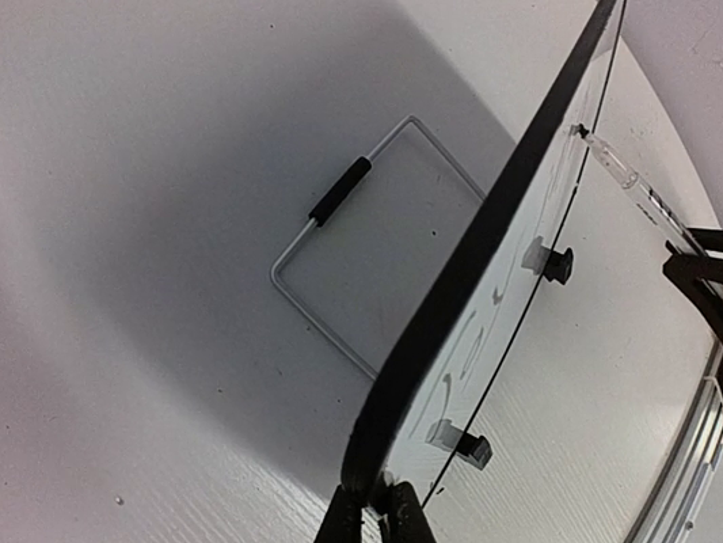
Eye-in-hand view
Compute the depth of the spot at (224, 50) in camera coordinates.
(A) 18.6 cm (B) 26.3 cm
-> B
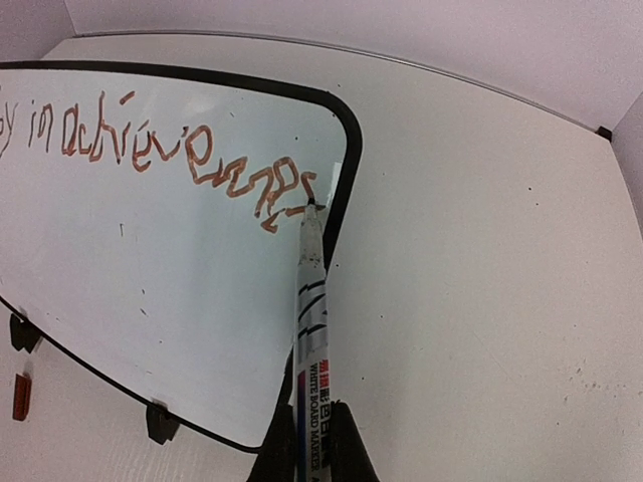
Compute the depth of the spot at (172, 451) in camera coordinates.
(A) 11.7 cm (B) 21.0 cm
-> B
